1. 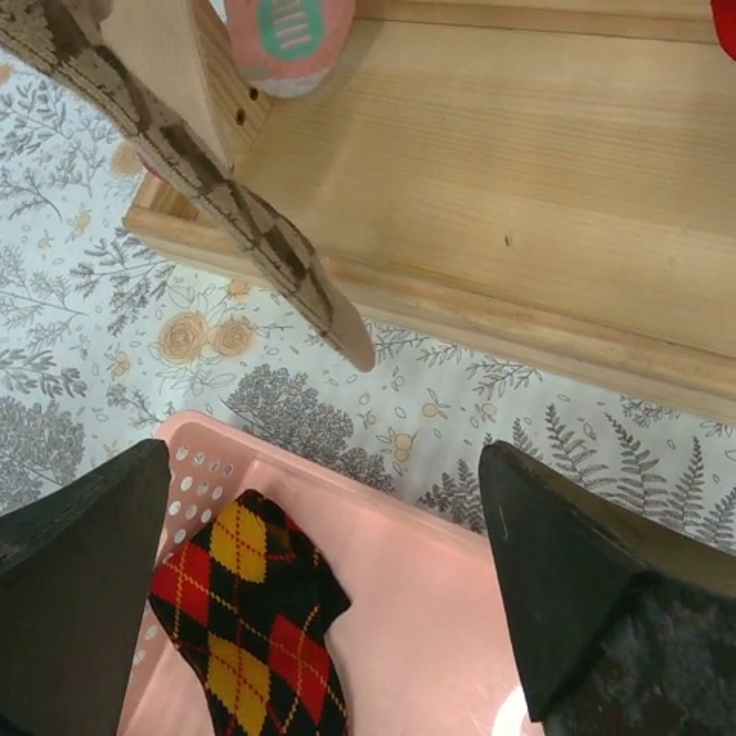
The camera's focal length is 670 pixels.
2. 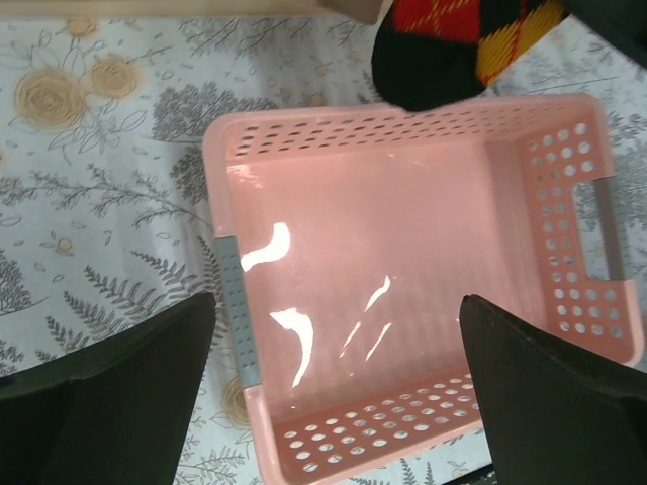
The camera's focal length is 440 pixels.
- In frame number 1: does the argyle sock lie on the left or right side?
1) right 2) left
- 2)
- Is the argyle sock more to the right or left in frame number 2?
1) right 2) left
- 1)
